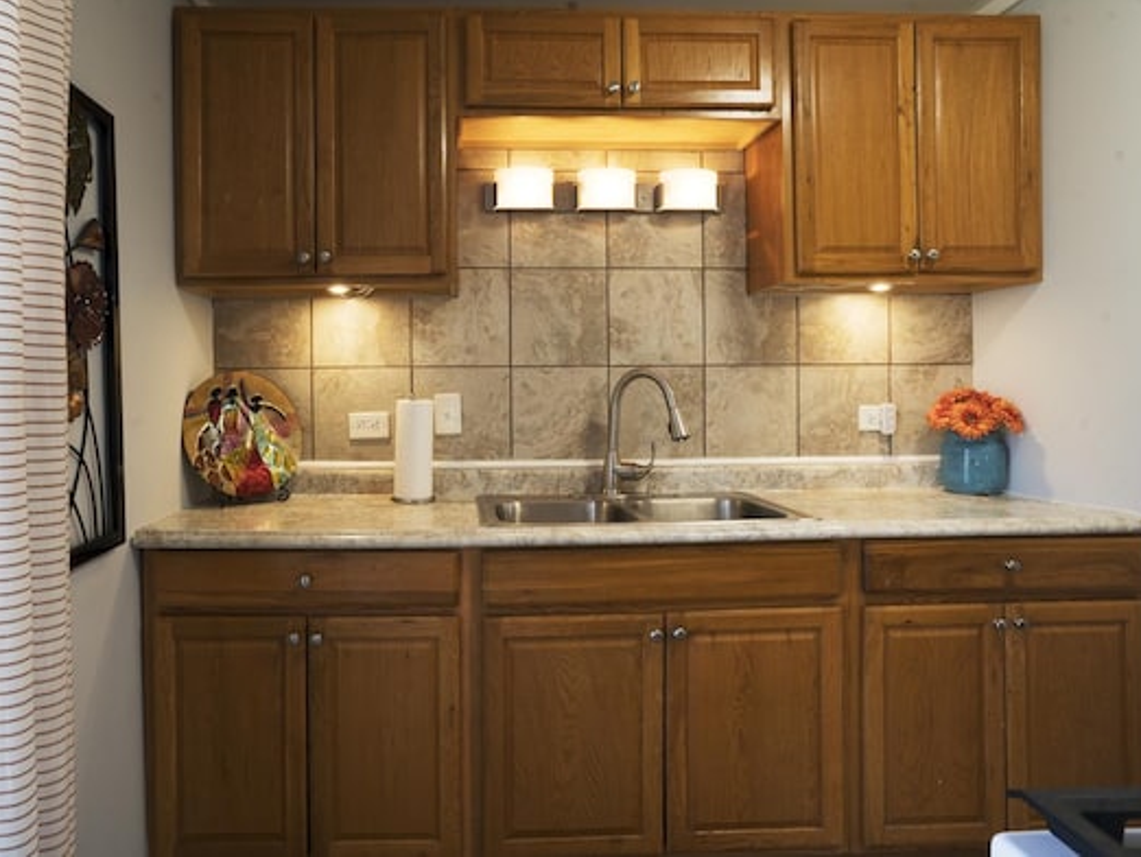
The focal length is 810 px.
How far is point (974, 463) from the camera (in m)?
2.398
